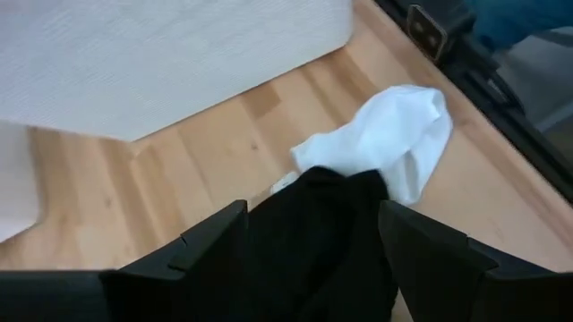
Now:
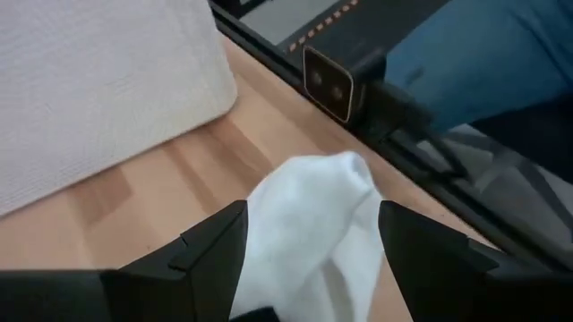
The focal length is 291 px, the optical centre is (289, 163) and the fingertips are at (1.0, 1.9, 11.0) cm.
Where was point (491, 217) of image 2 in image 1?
[535, 145]
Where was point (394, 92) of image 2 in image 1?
[476, 47]
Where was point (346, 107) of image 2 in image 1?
[436, 51]
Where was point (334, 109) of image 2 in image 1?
[427, 50]
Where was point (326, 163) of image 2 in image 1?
[414, 96]
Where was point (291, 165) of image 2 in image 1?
[389, 95]
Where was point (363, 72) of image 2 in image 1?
[455, 29]
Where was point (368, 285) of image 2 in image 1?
[429, 168]
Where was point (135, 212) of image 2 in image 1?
[284, 113]
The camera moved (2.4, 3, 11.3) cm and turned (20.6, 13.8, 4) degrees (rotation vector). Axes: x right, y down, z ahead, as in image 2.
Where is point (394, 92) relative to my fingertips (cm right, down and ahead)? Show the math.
In image 1: (476, 47)
Lens distortion: small
With the camera's turn undone = (476, 47) rotated by (-20.6, -13.8, -4) degrees = (376, 155)
Shift in y = 155 - 92 = 63 px
Pixels from centre = 155 - 163 = -8 px
Depth = (focal length * move down - pixels from centre * move ahead) / shift = (291 * 3 - (-8) * 11.3) / 63 = (873 - (-90.4)) / 63 = 963.4 / 63 = 15.3 cm
Right of the camera = (x - centre x) * depth / focal length = (394 - 289) * 15.3 / 291 = 5.5 cm
Down from the camera = (y - centre y) * depth / focal length = (92 - 163) * 15.3 / 291 = -3.7 cm
From the fingertips = (right, down, depth) - fingertips = (5.5, -3.7, 15.3) - (1.0, 1.9, 11.0) = (4.5, -5.6, 4.3) cm
Between the fingers? no
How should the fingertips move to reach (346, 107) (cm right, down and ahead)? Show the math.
In image 1: (436, 51)
Lens distortion: small
With the camera's turn undone = (436, 51) rotated by (-20.6, -13.8, -4) degrees = (346, 159)
Shift in y = 159 - 107 = 52 px
Pixels from centre = 159 - 163 = -4 px
Depth = (focal length * move down - pixels from centre * move ahead) / shift = (291 * 3 - (-4) * 11.3) / 52 = (873 - (-45.2)) / 52 = 918.2 / 52 = 17.7 cm
Right of the camera = (x - centre x) * depth / focal length = (346 - 289) * 17.7 / 291 = 3.5 cm
Down from the camera = (y - centre y) * depth / focal length = (107 - 163) * 17.7 / 291 = -3.4 cm
From the fingertips = (right, down, depth) - fingertips = (3.5, -3.4, 17.7) - (1.0, 1.9, 11.0) = (2.5, -5.3, 6.7) cm
Between the fingers? no
